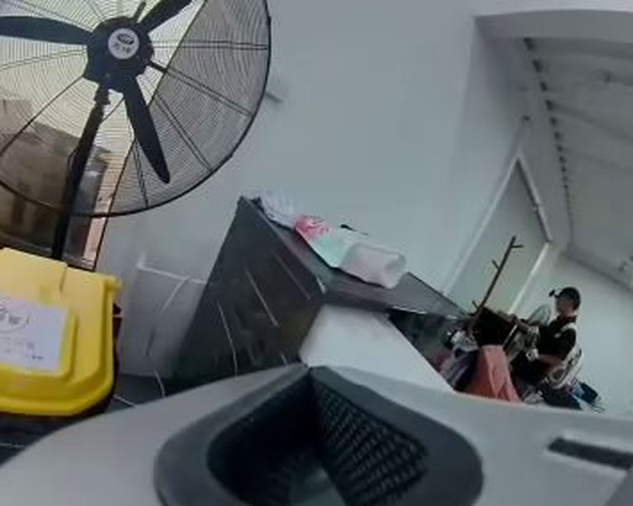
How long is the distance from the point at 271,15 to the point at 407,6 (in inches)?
27.50

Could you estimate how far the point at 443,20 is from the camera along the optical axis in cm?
107.2

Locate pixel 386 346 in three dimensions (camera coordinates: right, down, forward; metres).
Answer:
(0.112, 0.151, 0.416)

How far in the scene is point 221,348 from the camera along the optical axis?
2.023 ft

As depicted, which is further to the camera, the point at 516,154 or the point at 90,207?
the point at 516,154

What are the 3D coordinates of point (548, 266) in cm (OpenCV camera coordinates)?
(419.0, 29.0, 404.2)

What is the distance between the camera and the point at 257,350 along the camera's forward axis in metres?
0.49

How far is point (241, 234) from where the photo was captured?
68.4 cm

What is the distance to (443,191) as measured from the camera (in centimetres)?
163.5

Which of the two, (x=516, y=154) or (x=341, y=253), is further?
(x=516, y=154)

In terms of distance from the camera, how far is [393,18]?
960 millimetres

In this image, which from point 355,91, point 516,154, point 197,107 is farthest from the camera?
point 516,154

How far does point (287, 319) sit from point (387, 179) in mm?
1124

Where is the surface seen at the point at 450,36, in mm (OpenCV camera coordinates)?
(748, -1180, 1139)

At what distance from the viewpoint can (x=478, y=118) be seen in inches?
60.22

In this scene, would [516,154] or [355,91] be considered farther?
[516,154]

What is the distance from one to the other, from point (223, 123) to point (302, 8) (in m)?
0.62

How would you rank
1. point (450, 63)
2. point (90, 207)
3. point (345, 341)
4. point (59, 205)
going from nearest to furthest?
point (345, 341)
point (59, 205)
point (90, 207)
point (450, 63)

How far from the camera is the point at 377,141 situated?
3.998ft

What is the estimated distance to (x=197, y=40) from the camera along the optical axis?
0.53 m

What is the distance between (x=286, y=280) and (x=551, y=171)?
3.58 meters

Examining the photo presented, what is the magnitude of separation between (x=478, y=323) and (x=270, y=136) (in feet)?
8.67

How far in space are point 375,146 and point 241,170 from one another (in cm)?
65.3
